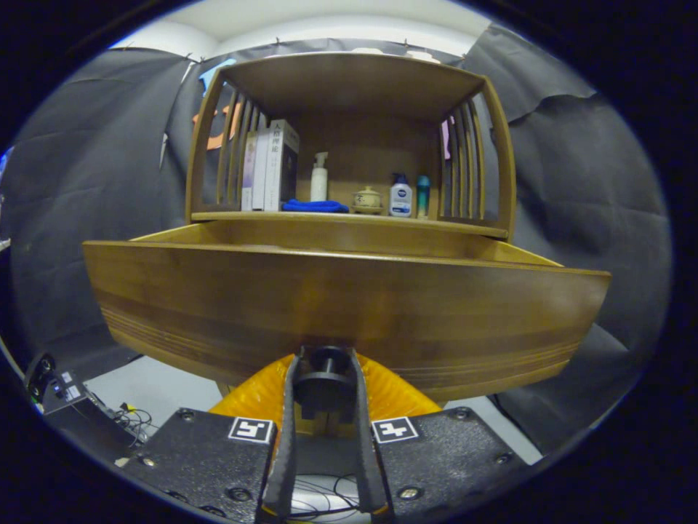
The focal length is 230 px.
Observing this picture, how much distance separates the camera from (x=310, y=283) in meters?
0.124

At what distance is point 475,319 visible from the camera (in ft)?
0.423

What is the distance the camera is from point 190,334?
140 millimetres

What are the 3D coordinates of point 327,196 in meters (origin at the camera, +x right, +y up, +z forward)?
(-0.060, 0.218, 0.658)

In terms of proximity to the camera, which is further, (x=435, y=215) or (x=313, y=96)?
(x=435, y=215)

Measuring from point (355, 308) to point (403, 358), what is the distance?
0.174 ft

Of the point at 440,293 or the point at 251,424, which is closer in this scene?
the point at 251,424

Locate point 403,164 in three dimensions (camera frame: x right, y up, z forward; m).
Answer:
(0.168, 0.328, 0.625)

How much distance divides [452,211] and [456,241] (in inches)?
7.72

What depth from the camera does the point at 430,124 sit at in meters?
0.578

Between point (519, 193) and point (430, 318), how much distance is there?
1.041 metres

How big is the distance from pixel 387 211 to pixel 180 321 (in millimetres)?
614

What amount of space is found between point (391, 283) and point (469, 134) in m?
0.522

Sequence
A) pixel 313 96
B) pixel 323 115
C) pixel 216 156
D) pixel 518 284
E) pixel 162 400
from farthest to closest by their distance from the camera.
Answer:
pixel 216 156
pixel 323 115
pixel 313 96
pixel 162 400
pixel 518 284

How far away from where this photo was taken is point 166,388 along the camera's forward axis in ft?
1.132

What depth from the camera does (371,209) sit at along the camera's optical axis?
592 mm

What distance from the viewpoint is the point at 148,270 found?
0.425ft

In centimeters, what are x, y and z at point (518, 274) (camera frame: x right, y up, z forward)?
(10.8, -0.8, 11.9)

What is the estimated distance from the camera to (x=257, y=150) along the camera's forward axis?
473 mm

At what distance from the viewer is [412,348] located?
0.134 meters

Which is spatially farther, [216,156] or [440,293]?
[216,156]

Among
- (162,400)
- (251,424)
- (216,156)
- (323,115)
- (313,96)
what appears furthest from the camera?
(216,156)
